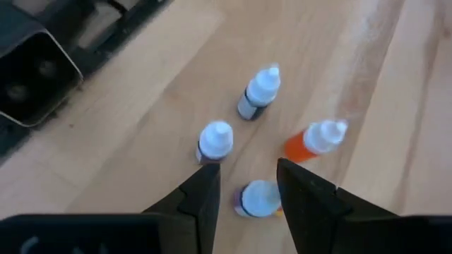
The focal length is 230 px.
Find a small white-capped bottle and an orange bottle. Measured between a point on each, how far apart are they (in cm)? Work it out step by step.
Small white-capped bottle: pixel (261, 91), depth ≈ 13.1 cm
Orange bottle: pixel (318, 140), depth ≈ 12.9 cm
Difference across the image ≈ 4.2 cm
Depth difference = 13.1 - 12.9 = 0.2 cm
Distance = √(difference across the image² + depth difference²) = √(4.2² + 0.2²) = 4.2 cm
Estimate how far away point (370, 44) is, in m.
0.215
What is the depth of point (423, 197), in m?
0.171
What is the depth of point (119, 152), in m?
0.139
